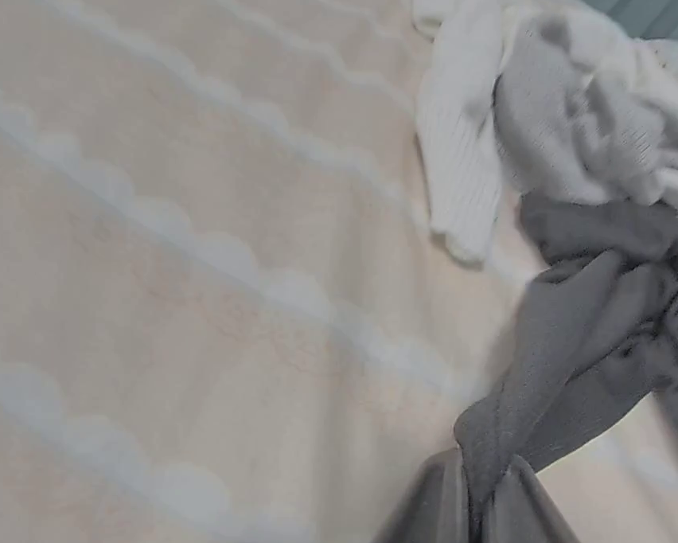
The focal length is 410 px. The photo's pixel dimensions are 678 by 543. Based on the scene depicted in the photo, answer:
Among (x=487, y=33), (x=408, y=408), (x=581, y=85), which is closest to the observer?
(x=408, y=408)

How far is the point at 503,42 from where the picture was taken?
0.236 m

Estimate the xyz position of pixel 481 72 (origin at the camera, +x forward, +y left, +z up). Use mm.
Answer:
(219, -79, 119)

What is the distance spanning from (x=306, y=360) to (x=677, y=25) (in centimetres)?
160.4

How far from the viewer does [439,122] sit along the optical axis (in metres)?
0.207

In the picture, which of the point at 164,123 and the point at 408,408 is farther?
the point at 164,123

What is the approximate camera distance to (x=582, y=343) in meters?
0.151

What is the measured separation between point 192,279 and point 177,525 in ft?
0.263

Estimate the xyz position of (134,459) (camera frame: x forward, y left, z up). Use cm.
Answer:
(11.9, 6.4, -5.5)

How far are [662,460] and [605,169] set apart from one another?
17.2cm

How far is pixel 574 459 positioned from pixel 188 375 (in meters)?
0.158

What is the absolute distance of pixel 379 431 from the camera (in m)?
0.143

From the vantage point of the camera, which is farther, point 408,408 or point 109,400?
point 408,408

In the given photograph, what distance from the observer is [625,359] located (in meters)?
0.164

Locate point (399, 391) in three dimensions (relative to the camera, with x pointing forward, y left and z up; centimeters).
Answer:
(15.3, -2.1, -4.5)

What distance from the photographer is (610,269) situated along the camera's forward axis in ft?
0.569

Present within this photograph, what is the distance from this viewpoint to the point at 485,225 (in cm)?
18.6

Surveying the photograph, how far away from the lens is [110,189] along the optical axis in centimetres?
15.9

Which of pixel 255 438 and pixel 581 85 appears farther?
pixel 581 85

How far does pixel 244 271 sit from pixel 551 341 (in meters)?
0.118

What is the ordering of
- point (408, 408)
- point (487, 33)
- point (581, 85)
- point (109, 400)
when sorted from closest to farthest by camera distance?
point (109, 400) → point (408, 408) → point (581, 85) → point (487, 33)

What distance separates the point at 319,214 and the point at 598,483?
17.5 cm

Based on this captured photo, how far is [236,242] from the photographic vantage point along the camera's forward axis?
0.543 ft
